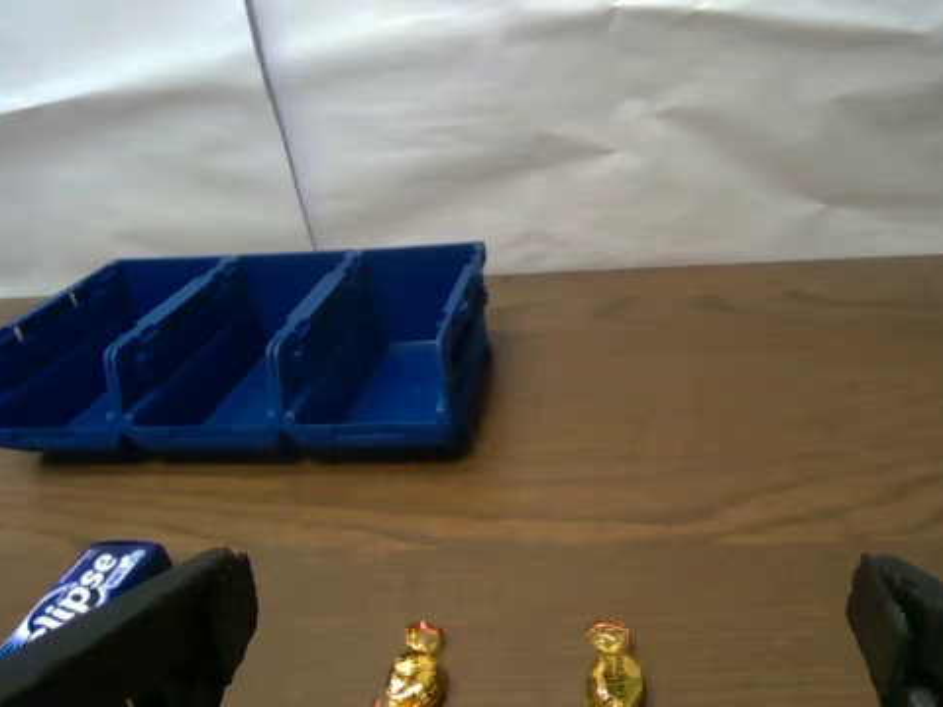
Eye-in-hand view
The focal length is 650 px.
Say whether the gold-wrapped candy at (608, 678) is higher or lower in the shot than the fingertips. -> Lower
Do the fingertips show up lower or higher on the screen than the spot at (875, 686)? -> Higher
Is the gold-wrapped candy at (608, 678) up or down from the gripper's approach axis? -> Down
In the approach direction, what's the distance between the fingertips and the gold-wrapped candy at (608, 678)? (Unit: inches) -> 3.5 inches
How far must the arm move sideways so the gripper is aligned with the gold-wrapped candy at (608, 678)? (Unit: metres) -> Right by 0.017 metres
